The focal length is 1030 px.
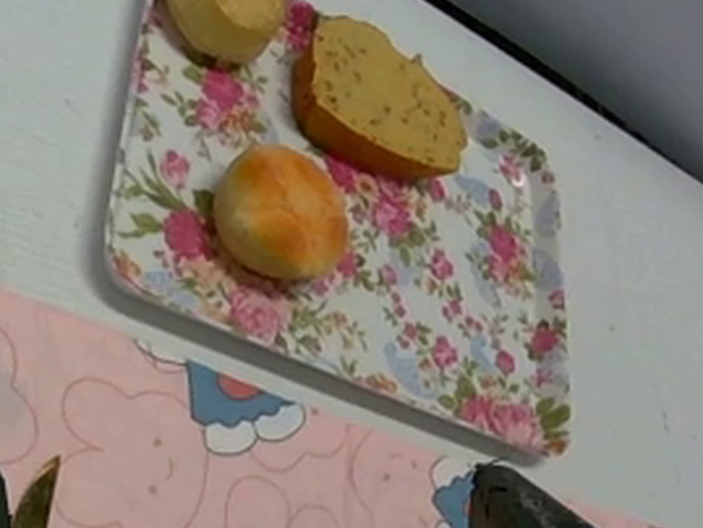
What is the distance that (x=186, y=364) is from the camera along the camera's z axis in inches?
17.56

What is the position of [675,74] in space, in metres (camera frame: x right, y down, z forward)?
(0.232, -0.135, 0.777)

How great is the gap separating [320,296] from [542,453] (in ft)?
0.534

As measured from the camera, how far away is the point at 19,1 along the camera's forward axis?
467mm

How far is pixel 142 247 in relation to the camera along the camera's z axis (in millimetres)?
454

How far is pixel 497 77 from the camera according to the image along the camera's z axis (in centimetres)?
70.9

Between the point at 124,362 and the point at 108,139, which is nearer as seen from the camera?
the point at 124,362

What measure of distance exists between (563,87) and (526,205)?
0.538ft

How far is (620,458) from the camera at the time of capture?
633mm

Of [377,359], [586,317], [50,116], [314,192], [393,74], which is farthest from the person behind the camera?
[586,317]

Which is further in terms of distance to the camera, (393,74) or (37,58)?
(393,74)

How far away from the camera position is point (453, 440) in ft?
1.773

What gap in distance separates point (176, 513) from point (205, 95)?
21.3cm

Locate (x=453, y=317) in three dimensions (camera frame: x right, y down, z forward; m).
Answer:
(0.056, 0.030, 0.575)

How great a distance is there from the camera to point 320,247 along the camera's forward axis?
480 mm

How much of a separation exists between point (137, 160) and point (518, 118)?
317mm

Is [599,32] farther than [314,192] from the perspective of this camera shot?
Yes

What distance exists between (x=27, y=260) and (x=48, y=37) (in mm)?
114

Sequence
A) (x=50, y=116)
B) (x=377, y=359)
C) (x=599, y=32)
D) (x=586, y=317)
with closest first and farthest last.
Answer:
(x=50, y=116) < (x=377, y=359) < (x=586, y=317) < (x=599, y=32)

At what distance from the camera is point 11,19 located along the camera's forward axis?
0.459m

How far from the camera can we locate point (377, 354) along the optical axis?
52.5cm

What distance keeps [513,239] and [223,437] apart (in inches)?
10.53

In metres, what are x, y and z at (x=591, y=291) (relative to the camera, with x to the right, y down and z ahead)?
(0.156, 0.019, 0.685)
